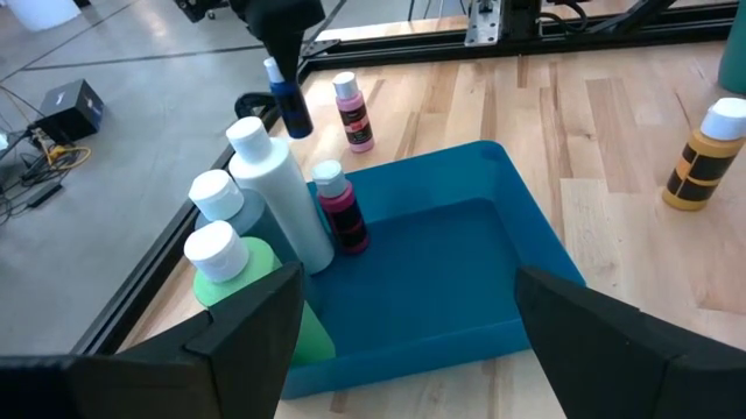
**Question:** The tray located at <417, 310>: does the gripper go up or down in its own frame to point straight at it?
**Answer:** Down

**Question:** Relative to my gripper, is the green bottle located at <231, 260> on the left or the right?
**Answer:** Left

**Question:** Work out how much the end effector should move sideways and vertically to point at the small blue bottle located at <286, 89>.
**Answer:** Left: 11.5 cm, up: 4.2 cm

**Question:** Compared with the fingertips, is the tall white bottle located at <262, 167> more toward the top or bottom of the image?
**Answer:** Top

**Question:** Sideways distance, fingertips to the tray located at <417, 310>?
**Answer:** Right: 2.5 cm

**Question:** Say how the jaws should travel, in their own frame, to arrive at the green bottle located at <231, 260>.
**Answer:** Left: 8.8 cm, down: 3.7 cm, forward: 8.4 cm

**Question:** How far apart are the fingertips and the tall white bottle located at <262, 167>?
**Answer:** 20.3 cm

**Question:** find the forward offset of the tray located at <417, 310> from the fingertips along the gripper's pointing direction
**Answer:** 18.4 cm

